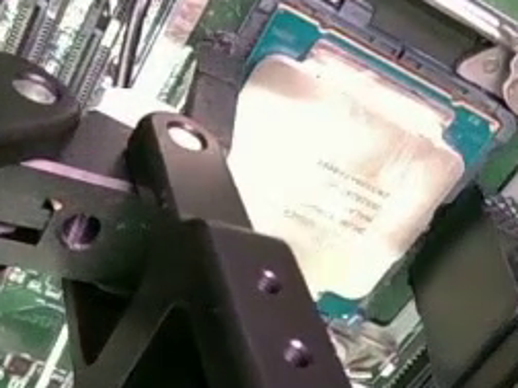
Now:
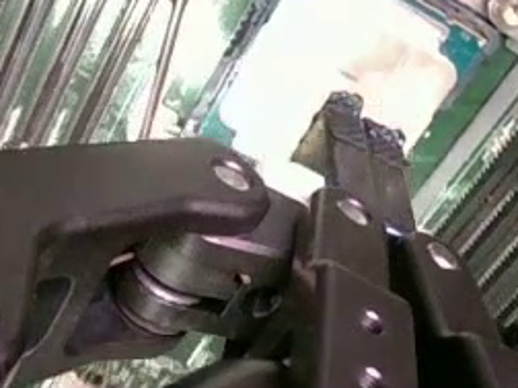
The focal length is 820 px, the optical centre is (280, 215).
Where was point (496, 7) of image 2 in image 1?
[513, 88]
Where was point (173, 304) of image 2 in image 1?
moved
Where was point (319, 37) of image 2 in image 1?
[296, 125]
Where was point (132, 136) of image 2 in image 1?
hidden
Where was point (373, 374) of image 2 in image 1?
on the gripper
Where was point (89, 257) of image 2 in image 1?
on the gripper
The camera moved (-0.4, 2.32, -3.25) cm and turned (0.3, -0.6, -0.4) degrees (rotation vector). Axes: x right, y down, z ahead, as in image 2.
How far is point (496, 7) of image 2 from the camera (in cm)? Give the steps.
In image 1: (513, 88)
Lens distortion: small
Corrected for the turn = (513, 88) rotated by (-0.3, 0.6, 0.4) degrees = (523, 94)
Shift in y = 94 - 7 = 87 px
Pixels from centre = 94 - 215 = -121 px
Depth = (focal length * move down - pixels from centre * move ahead) / shift = (820 * 2.32 - (-121) * (-3.25)) / 87 = (1902.4 - 393.25) / 87 = 1509.15 / 87 = 17.3 cm
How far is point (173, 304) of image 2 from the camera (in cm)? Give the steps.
In image 1: it moved, so can't triangulate
Depth ~ 10.9 cm
